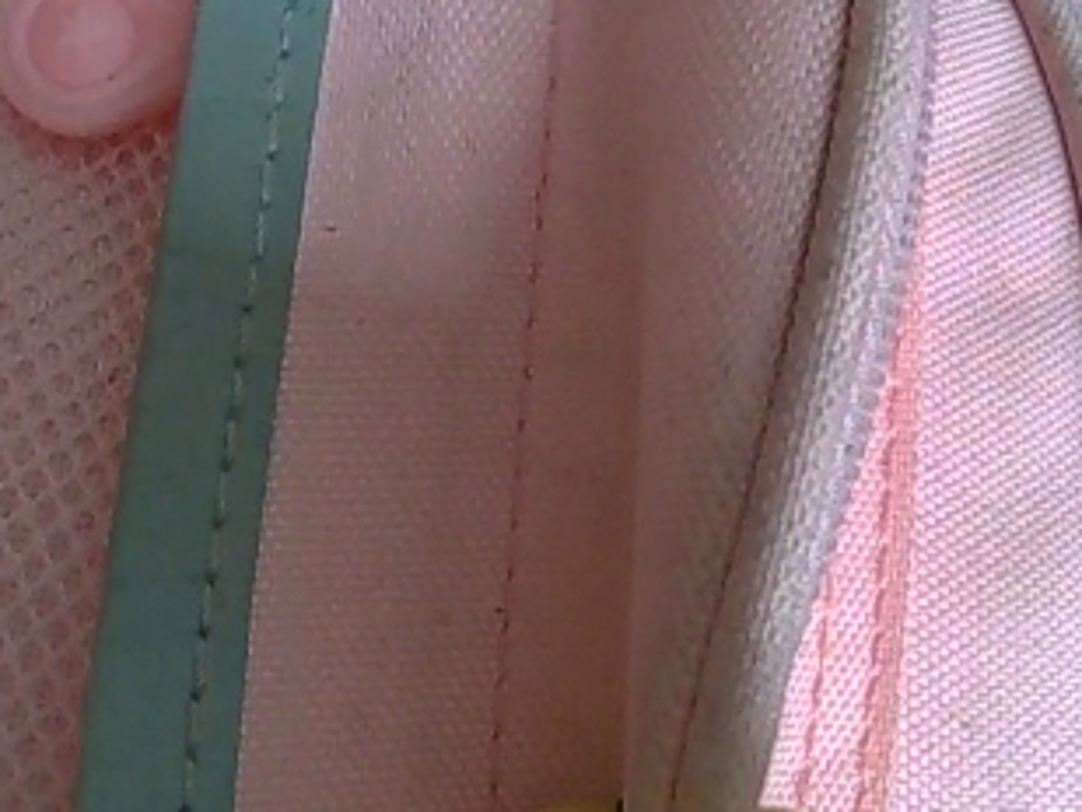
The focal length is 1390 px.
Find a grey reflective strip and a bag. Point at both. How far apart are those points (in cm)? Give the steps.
Grey reflective strip: pixel (162, 537), depth: about 10.7 cm
Bag: pixel (768, 372), depth: about 9.0 cm
Offset in the image plane: about 4.7 cm
Depth offset = 10.7 - 9.0 = 1.7 cm
Distance = sqrt(offset in the image plane^2 + depth offset^2) = sqrt(4.7^2 + 1.7^2) = 5.0 cm
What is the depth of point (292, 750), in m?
0.107
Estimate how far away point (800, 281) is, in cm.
9.1
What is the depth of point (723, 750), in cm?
8.2
